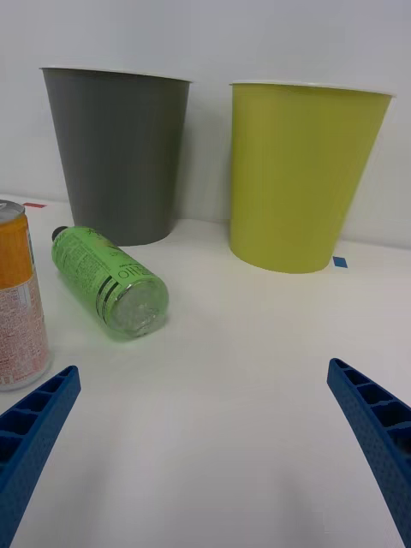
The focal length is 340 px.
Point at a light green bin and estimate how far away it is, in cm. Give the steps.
Location: (300, 175)
Edges: (300, 272), (312, 86)
Apparent span = √((312 − 300)² + (272 − 86)²) = 186 px
True span ≈ 23.1 cm
Distance from the camera = focal length × true span ÷ apparent span = 340 × 23.1 ÷ 186 = 42.2 cm
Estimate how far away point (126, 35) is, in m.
0.523
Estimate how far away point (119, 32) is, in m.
0.523
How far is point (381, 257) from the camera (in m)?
0.553
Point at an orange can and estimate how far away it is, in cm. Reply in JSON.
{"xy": [17, 294], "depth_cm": 22.1}
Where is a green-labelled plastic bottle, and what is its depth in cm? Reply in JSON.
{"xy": [107, 282], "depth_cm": 29.6}
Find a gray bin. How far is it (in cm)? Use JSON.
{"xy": [119, 154], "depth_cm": 44.0}
